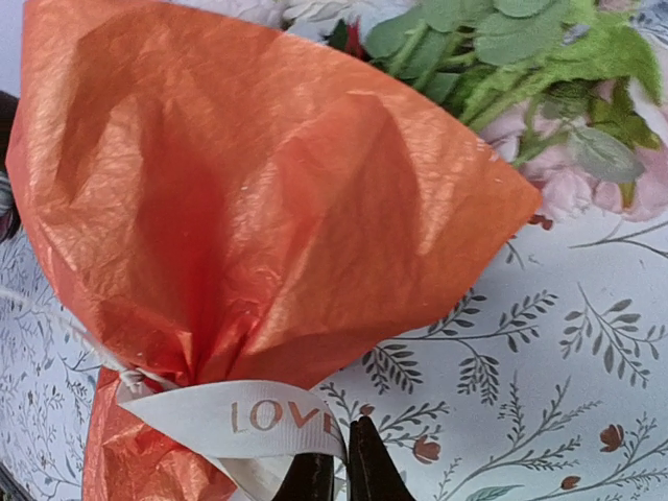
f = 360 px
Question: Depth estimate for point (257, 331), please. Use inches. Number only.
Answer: 4.6

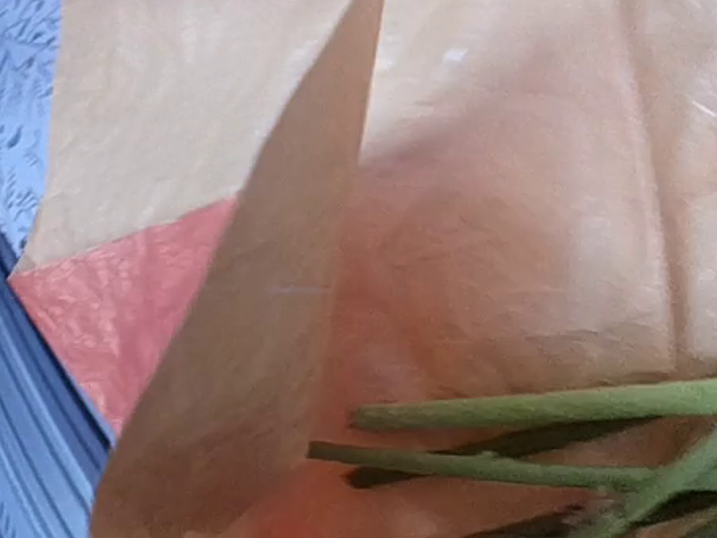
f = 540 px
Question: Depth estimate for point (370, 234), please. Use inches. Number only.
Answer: 6.0

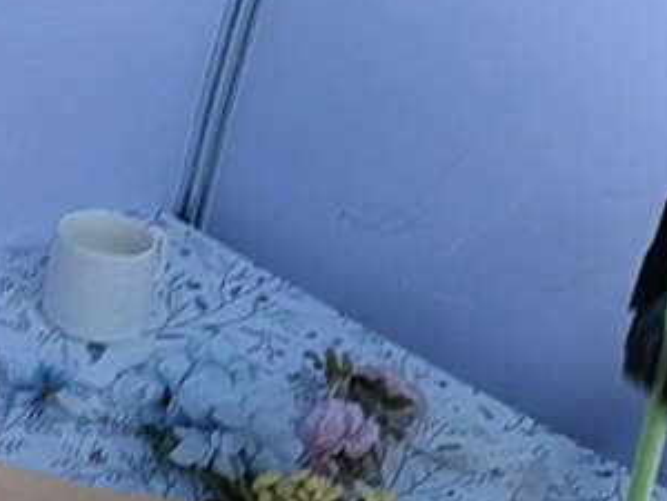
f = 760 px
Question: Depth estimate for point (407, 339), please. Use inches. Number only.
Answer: 34.1

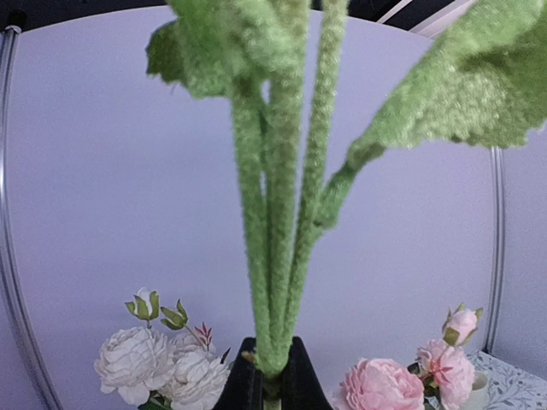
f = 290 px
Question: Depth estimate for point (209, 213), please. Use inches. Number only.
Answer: 19.3

